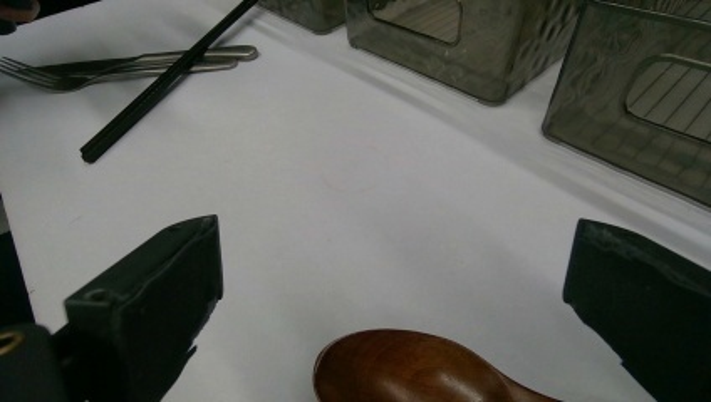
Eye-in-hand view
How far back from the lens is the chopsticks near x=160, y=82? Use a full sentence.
In this image, the depth of the chopsticks near x=160, y=82 is roughly 28.9 centimetres.
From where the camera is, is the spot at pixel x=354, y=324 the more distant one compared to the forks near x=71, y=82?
No
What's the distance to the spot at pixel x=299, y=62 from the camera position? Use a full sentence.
Measured from the camera, the spot at pixel x=299, y=62 is 30.2 centimetres away.
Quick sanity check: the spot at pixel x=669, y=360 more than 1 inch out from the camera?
Yes
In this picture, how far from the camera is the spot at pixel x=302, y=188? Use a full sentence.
From the viewpoint of this photo, the spot at pixel x=302, y=188 is 20.6 centimetres away.
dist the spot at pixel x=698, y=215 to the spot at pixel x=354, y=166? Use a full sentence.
The distance separating the spot at pixel x=698, y=215 and the spot at pixel x=354, y=166 is roughly 16.7 centimetres.
